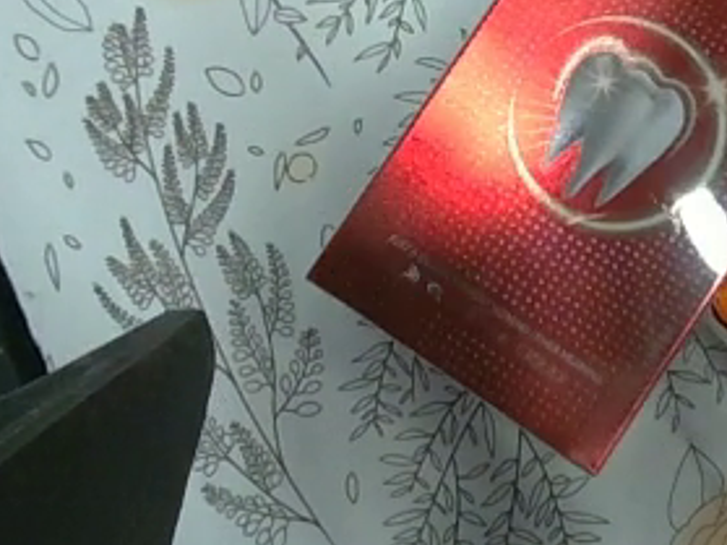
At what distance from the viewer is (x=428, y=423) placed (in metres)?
0.201

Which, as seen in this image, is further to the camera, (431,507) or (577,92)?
(431,507)

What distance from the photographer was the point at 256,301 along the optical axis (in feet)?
0.679

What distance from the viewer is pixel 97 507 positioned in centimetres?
11.5

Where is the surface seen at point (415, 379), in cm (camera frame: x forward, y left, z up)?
(20.1, -1.0, -2.1)

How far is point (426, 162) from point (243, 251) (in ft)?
0.190

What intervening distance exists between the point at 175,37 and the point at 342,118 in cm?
3.8

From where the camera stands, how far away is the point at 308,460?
0.205 meters

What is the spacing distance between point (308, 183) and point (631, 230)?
73mm

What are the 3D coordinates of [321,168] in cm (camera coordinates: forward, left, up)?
(20.5, 0.8, 2.1)

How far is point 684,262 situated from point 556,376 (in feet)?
0.087

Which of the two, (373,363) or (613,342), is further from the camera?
(373,363)

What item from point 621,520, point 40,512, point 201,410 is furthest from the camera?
point 621,520

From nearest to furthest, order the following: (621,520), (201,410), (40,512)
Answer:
1. (40,512)
2. (201,410)
3. (621,520)

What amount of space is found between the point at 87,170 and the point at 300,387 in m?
0.062

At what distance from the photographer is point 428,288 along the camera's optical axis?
0.162m

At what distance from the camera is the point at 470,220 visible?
0.160 metres

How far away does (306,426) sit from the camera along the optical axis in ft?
0.672

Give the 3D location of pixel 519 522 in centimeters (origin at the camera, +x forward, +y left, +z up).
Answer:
(19.7, -3.0, -4.8)

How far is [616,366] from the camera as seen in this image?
15.6cm

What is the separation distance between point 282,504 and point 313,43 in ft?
0.298

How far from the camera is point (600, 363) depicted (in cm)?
15.6
